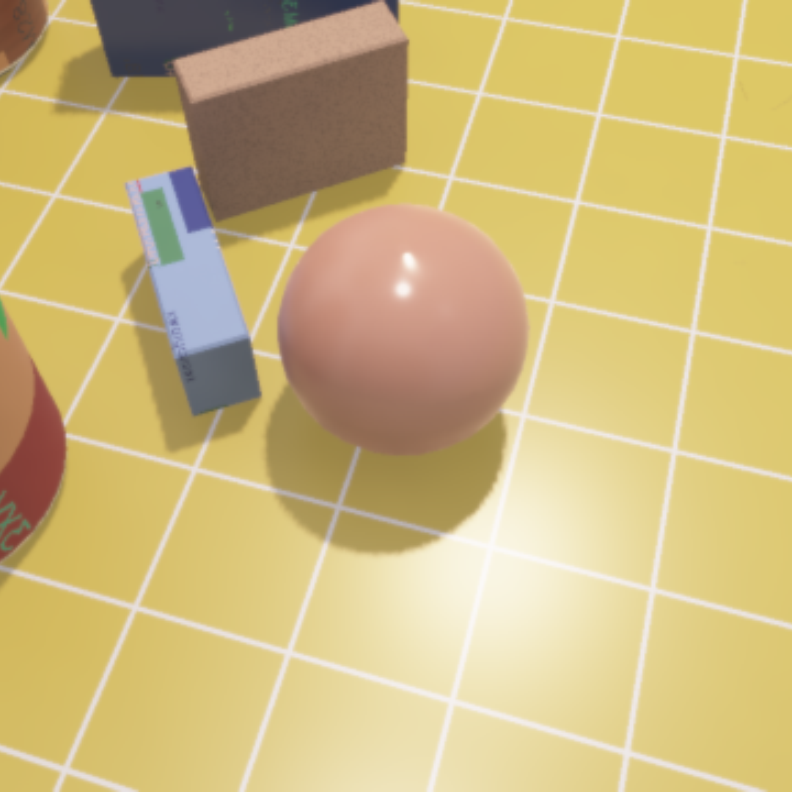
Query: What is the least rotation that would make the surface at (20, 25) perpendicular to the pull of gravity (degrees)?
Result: 90
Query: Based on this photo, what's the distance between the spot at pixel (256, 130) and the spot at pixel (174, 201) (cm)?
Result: 3.0
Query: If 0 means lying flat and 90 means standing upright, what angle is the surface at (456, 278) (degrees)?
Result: 24
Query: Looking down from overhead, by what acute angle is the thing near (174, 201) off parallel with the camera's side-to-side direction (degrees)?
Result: 70
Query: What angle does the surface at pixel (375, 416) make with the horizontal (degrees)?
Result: 77
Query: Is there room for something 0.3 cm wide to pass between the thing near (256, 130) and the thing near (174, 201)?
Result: Yes
